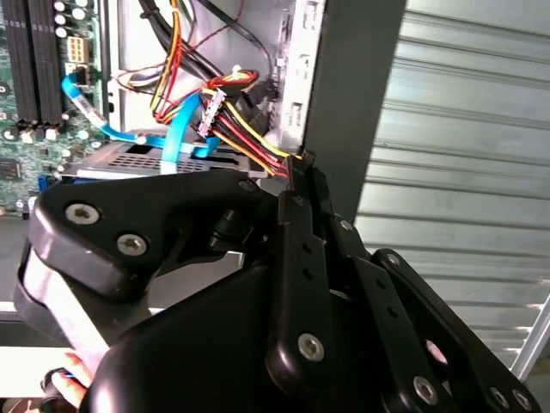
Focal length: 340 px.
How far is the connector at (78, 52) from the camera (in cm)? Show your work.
Actual size ≈ 1.9 cm
Edge pixels: (78, 37), (78, 62)
Size in pixels = 62 − 37 = 25 px
Distance = focal length × actual size / size in pixels = 340 × 1.9 / 25 = 25.8 cm
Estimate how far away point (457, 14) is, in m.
0.319
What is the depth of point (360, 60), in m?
0.159
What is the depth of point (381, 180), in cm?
37.4
